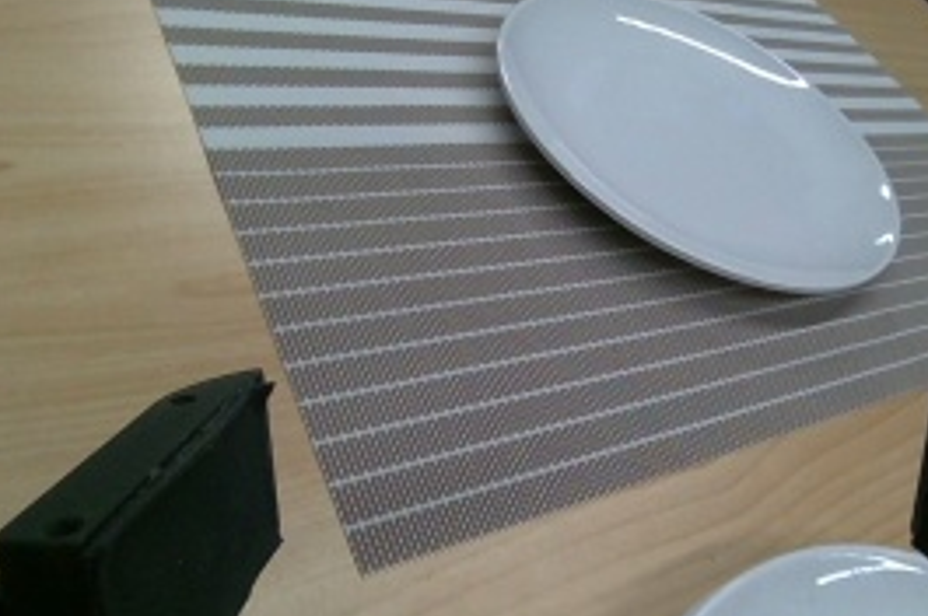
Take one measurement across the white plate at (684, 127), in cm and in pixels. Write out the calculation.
Actual size ≈ 19.6 cm
Opposite edges: (509, 14), (885, 264)
Size in pixels = √((885 - 509)² + (264 - 14)²) = 452 px
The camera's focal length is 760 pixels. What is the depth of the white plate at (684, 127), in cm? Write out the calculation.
Depth = focal length × actual size / size in pixels = 760 × 19.6 / 452 = 33.0 cm
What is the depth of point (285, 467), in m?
0.195
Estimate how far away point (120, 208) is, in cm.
22.2
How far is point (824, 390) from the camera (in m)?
0.291
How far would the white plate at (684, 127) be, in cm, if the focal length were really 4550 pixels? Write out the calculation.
Depth = focal length × actual size / size in pixels = 4550 × 19.6 / 452 = 197.3 cm
